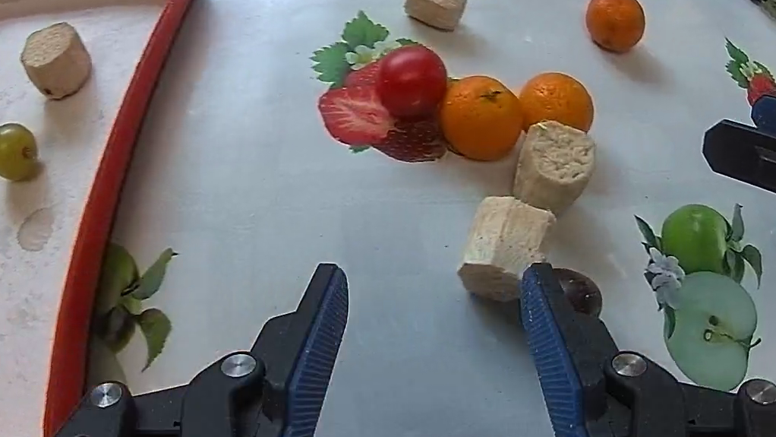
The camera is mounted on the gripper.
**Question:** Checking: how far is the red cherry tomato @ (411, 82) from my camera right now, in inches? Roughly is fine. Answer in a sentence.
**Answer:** Seen from the camera, the red cherry tomato @ (411, 82) lies at a depth of 7 in.

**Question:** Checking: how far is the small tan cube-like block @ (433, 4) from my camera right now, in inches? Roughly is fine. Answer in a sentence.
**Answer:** Seen from the camera, the small tan cube-like block @ (433, 4) lies at a depth of 9 in.

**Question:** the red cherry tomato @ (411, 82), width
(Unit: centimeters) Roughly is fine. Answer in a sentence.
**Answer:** To grasp the red cherry tomato @ (411, 82), the gripper must open about 3 cm.

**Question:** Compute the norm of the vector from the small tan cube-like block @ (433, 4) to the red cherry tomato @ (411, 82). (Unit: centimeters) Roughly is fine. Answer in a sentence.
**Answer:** The distance from the small tan cube-like block @ (433, 4) to the red cherry tomato @ (411, 82) is 6 cm.

